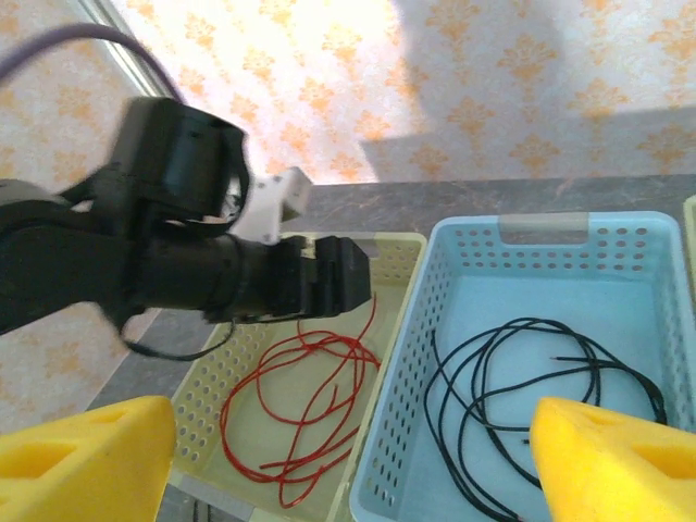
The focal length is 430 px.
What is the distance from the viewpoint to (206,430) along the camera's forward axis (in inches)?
17.64

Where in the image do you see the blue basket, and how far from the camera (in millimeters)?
(544,231), 406 millimeters

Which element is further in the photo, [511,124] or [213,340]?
[511,124]

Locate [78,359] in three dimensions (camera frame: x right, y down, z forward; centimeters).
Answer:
(-41.5, 15.5, 63.9)

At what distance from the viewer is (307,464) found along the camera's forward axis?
1.334ft

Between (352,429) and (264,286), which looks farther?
(352,429)

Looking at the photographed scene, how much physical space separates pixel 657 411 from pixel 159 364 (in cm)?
56.4

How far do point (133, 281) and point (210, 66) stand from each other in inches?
20.64

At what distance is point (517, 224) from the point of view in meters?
0.412

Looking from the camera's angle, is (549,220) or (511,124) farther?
(511,124)

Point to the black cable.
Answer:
(482, 376)

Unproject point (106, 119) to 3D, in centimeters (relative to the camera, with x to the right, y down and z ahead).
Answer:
(-38.3, -21.5, 65.5)

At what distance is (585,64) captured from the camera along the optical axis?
0.447 meters

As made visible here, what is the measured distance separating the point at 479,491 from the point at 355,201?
17.55 inches

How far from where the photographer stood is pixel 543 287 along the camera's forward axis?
44.3 cm

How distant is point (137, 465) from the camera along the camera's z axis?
7.9 cm

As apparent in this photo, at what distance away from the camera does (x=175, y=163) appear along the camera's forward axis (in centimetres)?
23.6

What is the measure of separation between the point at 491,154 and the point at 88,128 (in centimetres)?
59.0

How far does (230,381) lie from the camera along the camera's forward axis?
1.563 ft
